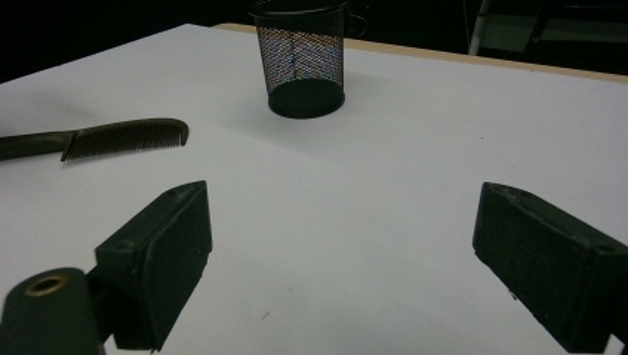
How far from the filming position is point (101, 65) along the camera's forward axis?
0.476 metres

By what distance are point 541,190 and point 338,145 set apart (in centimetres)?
15.4

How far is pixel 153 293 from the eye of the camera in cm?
6.4

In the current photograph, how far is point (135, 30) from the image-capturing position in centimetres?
110.2

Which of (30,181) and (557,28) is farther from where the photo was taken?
(557,28)

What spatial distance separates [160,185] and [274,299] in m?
0.142

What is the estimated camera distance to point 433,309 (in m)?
0.165

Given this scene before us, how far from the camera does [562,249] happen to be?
66 millimetres

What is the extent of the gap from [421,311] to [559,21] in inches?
62.79

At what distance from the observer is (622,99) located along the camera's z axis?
1.017 ft

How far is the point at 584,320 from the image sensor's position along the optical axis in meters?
0.063

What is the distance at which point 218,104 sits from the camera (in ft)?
1.176

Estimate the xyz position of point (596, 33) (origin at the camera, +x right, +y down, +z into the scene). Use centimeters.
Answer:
(107.2, -54.4, 121.3)

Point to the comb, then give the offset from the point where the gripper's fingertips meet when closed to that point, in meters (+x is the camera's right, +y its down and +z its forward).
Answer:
(111,138), offset (-0.201, -0.043, 0.193)

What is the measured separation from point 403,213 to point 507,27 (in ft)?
5.147

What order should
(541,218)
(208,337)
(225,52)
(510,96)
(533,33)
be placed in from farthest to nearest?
(533,33) → (225,52) → (510,96) → (208,337) → (541,218)

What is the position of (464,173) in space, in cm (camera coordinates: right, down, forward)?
(11.5, -0.2, 24.4)

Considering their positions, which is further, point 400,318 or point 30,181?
point 30,181
